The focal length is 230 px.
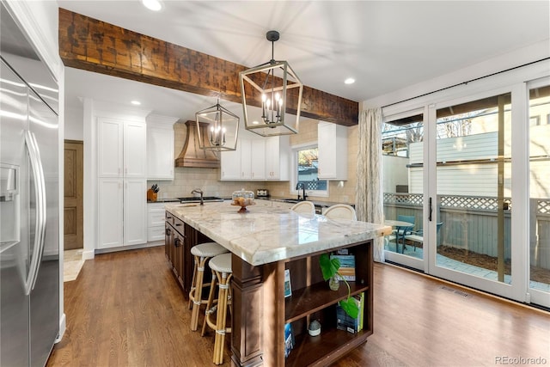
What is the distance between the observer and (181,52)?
2.44 m

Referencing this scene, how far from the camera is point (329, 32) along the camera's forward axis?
2180 millimetres

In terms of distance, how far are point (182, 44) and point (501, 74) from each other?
3444mm

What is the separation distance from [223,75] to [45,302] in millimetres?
2513

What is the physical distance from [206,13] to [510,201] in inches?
142

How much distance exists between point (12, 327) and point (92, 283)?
7.12 ft

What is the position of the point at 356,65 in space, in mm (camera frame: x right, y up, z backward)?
(978, 1418, -2824)

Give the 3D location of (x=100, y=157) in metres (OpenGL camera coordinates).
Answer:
(-3.02, 0.45, -4.07)

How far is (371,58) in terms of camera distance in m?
2.67

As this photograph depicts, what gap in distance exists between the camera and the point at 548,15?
1984mm

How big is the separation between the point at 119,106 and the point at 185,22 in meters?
2.83

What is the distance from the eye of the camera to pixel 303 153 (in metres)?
5.71

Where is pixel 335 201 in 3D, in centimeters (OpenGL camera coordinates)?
(119, -36, -462)

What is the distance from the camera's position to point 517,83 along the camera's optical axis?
97.9 inches

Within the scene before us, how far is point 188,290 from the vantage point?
256cm

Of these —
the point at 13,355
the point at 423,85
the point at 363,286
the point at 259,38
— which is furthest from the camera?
the point at 423,85

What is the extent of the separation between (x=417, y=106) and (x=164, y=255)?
185 inches

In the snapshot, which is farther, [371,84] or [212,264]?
[371,84]

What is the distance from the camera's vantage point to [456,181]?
3037 mm

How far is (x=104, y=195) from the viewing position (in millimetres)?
4086

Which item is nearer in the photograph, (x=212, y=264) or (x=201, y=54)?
(x=212, y=264)

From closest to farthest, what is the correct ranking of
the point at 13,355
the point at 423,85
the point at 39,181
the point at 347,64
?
the point at 13,355
the point at 39,181
the point at 347,64
the point at 423,85
